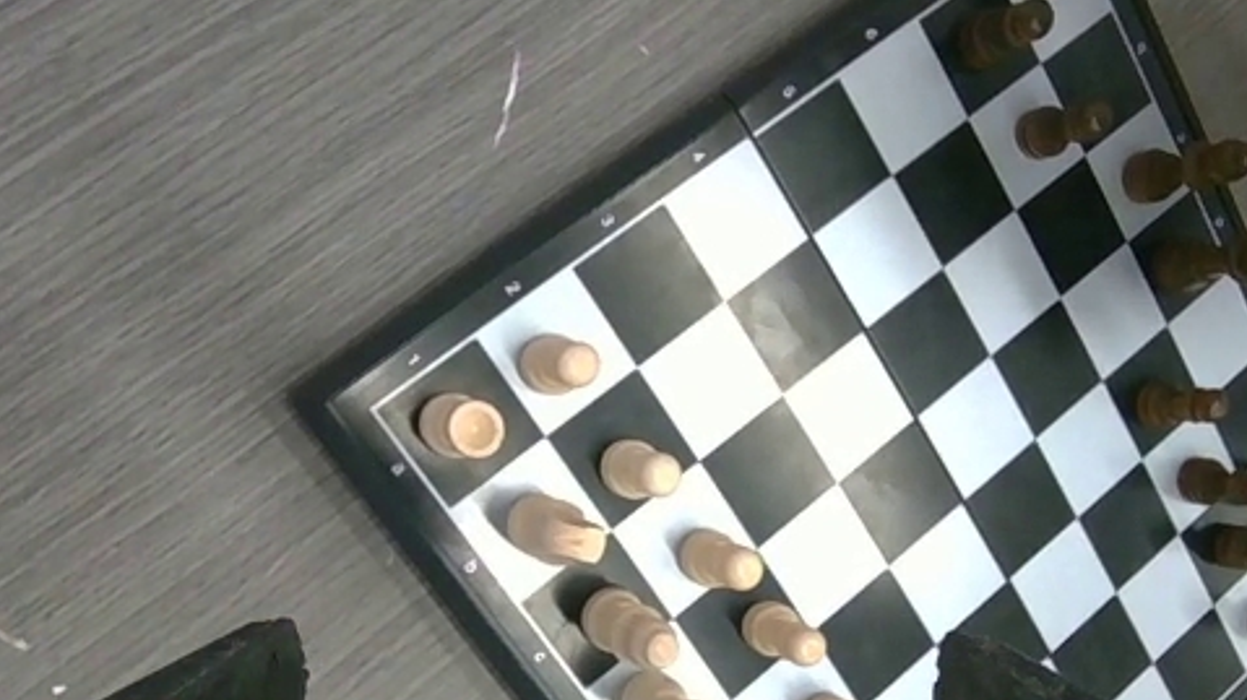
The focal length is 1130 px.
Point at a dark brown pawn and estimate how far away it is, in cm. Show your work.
Position in the image: (1014, 27)
Opposite edges: (960, 53), (1048, 3)
Apparent size = sqrt((1048 - 960)^2 + (53 - 3)^2) = 101 px
Real size ≈ 2.8 cm
Distance from the camera = focal length * real size / apparent size = 1130 * 2.8 / 101 = 31.3 cm
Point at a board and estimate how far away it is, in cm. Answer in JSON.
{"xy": [860, 300], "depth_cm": 32.6}
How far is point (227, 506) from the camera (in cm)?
28.8
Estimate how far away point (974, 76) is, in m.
0.331
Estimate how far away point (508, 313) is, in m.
0.292
